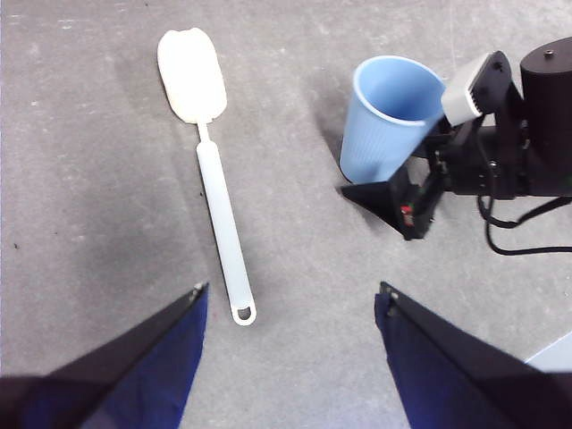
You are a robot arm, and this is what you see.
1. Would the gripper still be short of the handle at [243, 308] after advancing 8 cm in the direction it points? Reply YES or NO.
YES.
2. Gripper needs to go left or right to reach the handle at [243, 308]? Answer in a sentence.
To bring the tool in line with the handle at [243, 308], nudge it left.
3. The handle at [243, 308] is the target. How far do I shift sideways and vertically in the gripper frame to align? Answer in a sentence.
The alignment correction needed for the handle at [243, 308] in gripper coordinates is 4.1 cm left and 11.9 cm down.
